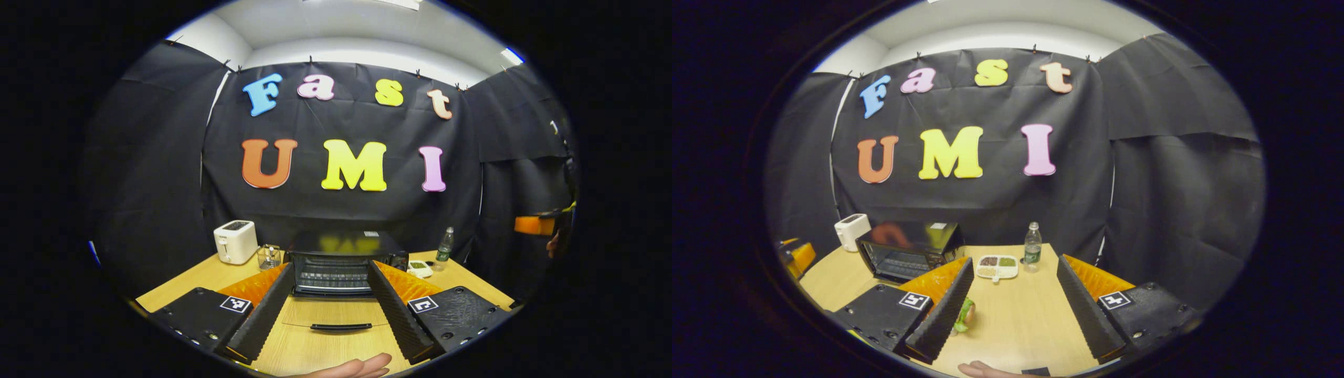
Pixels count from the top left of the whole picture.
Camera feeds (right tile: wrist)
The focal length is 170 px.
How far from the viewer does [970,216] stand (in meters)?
0.869

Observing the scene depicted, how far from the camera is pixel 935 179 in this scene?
0.834 m

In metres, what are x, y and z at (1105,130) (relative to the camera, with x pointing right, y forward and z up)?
(0.559, 0.808, 0.412)

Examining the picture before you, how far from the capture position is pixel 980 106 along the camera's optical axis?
0.809 m

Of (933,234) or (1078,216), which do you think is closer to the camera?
(933,234)

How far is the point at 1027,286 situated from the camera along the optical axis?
0.484 metres

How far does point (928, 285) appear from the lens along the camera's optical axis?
8.2cm

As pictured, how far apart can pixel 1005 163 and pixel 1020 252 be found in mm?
506

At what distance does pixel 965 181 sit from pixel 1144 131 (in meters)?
0.941

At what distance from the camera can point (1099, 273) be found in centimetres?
9.7

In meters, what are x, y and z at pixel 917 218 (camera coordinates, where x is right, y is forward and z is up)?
(-0.514, 0.836, -0.164)

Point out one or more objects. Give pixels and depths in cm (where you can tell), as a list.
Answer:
- divided dish (997,266): 62.1 cm
- bottle (1031,247): 55.8 cm
- food (966,315)

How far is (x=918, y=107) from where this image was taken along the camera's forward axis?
771 mm

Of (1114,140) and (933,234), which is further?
(1114,140)

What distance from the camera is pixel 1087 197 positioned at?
2.840 ft

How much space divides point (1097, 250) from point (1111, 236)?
159 mm

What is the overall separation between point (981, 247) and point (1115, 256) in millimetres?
759

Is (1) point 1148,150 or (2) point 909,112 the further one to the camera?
(2) point 909,112
